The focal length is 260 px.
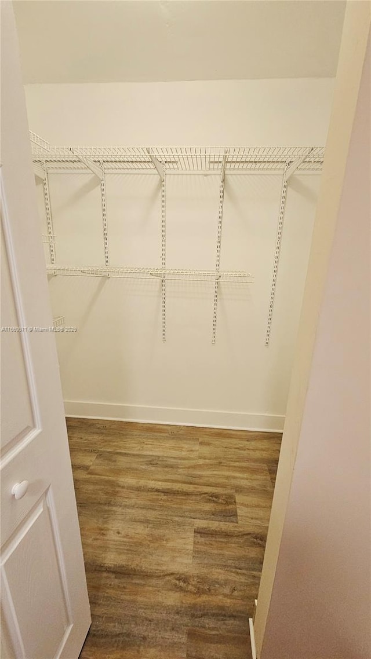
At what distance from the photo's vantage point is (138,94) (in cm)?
178

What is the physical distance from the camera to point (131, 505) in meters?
1.63

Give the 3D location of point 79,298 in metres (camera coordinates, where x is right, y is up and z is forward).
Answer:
(-0.89, 0.26, 2.20)

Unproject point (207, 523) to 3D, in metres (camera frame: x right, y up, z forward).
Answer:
(0.13, -1.13, 1.53)

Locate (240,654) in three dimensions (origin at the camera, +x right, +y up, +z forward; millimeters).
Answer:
(214, -1269, 1025)

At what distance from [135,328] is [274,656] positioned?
1894 mm

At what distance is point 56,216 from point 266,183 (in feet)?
5.26

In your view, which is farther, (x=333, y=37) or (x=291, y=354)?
(x=291, y=354)

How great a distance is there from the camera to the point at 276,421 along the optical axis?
2.32 m

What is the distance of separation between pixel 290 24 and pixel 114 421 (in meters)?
2.91

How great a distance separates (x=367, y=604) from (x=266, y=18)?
7.95 feet

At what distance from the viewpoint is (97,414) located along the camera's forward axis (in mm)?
2469

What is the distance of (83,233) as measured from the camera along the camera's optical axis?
6.78 ft

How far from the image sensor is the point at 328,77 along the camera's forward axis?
1.68 m

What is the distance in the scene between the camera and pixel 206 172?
1884 millimetres

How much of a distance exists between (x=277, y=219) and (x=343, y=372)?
1667 millimetres

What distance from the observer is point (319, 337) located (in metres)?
0.57

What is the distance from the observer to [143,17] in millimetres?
1340

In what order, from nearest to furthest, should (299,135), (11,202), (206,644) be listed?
(11,202), (206,644), (299,135)

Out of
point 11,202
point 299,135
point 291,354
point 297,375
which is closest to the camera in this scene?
point 11,202

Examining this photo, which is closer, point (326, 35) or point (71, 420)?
point (326, 35)

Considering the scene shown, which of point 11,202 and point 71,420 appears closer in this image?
point 11,202

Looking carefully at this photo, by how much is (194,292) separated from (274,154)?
1.09 m
